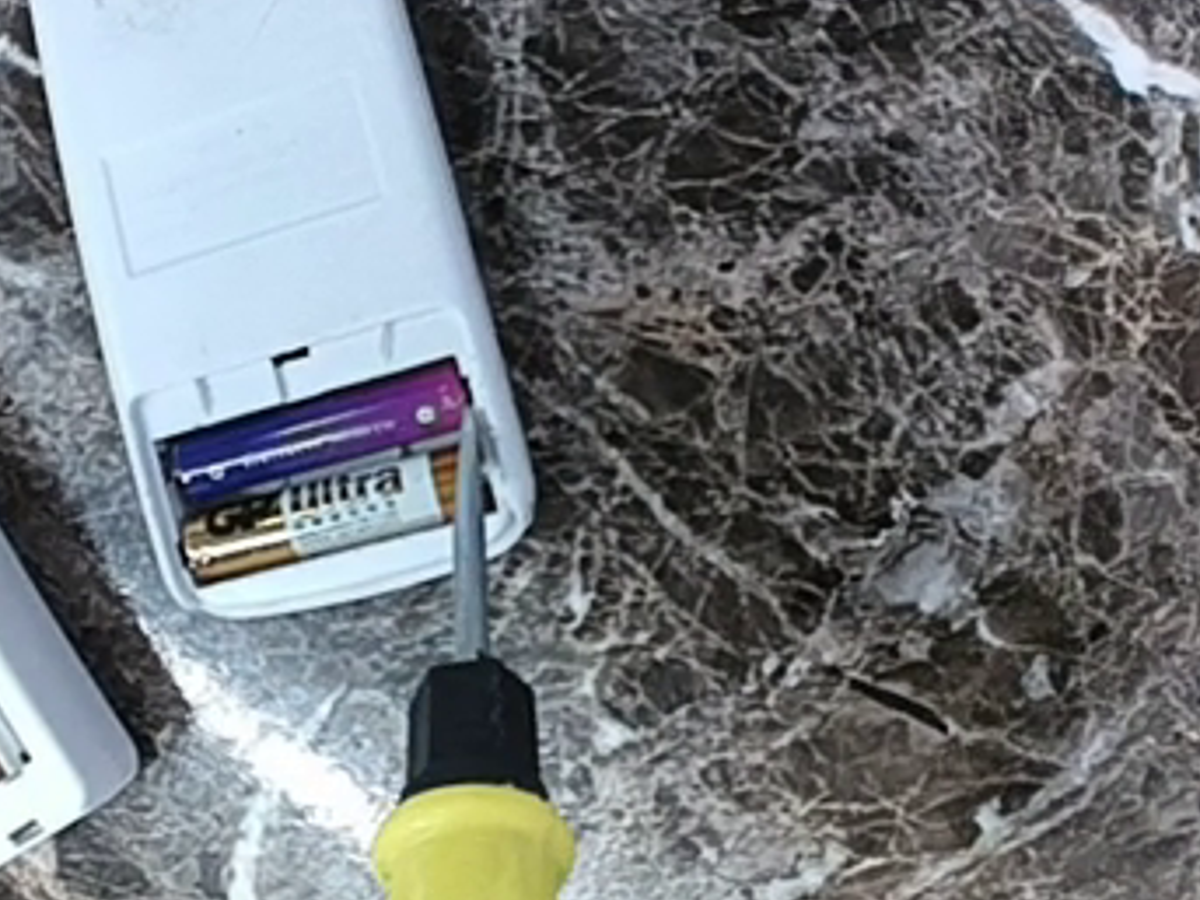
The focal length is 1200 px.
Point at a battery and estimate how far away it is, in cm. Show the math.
Pixel: (400, 495)
Opposite edges: (182, 551), (457, 480)
Apparent size = √((457 − 182)² + (551 − 480)²) = 284 px
Actual size ≈ 4.0 cm
Depth = focal length × actual size ÷ apparent size = 1200 × 4.0 ÷ 284 = 16.9 cm
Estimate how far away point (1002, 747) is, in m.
0.164
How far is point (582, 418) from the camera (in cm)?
17.2
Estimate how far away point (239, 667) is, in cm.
18.2
